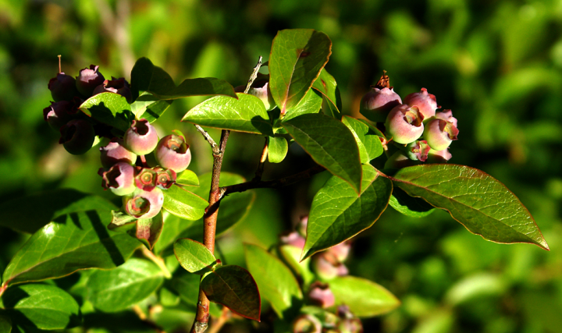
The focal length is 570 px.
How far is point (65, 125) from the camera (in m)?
0.14
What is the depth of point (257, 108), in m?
0.14
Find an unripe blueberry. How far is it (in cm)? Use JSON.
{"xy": [378, 104], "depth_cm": 15.3}
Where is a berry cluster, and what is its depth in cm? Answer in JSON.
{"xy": [410, 124], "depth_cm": 14.7}
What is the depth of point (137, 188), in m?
0.14
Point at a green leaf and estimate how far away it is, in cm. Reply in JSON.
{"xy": [472, 202], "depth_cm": 13.9}
